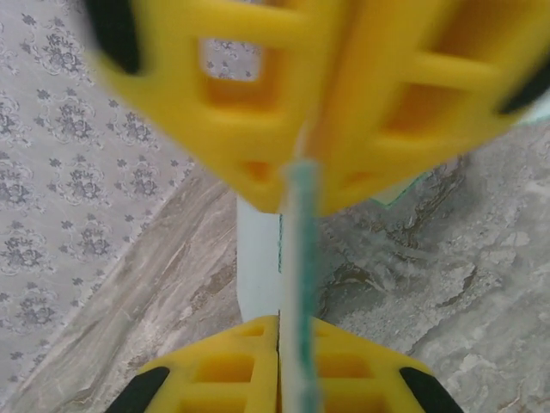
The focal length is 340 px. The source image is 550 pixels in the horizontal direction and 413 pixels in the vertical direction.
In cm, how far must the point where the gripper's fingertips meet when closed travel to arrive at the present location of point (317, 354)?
2.4

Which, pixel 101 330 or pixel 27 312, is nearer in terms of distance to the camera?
pixel 101 330

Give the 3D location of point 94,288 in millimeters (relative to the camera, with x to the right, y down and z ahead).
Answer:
(-265, 117, 481)

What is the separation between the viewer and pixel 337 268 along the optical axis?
29.4 cm

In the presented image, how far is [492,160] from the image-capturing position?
28.0 centimetres

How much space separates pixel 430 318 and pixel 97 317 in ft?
1.324

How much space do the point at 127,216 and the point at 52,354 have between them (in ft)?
0.685

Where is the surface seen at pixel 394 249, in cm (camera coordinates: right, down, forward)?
(9.5, 3.5, 27.7)

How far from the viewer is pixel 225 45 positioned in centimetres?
60.3

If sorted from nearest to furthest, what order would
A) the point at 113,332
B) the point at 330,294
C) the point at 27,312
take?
1. the point at 330,294
2. the point at 113,332
3. the point at 27,312

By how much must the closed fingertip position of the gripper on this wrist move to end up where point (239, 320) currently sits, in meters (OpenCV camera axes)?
(-0.039, 0.071, 0.221)

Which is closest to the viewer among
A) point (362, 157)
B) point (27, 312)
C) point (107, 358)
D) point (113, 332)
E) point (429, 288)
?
point (362, 157)

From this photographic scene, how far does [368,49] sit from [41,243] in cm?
53.4

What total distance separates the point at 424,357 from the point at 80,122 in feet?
1.620

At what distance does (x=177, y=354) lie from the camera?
6.9 centimetres

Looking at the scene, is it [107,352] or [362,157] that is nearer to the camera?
[362,157]

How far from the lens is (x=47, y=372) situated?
41.9 centimetres

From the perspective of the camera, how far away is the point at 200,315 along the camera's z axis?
1.129 ft

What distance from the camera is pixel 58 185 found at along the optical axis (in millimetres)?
457

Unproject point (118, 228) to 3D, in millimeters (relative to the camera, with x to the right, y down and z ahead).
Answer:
(-249, 33, 519)

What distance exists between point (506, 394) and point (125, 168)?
0.516 m

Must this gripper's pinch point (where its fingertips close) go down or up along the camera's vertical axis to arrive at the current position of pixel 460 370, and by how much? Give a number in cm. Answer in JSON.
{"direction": "down", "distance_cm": 6.5}

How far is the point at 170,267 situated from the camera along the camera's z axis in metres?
0.421

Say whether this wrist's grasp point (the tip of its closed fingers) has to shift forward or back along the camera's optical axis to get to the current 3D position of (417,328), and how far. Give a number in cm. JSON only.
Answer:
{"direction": "forward", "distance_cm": 13.8}

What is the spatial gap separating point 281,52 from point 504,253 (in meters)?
0.253

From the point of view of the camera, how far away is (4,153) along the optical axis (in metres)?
0.412

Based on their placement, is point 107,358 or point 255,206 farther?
point 107,358
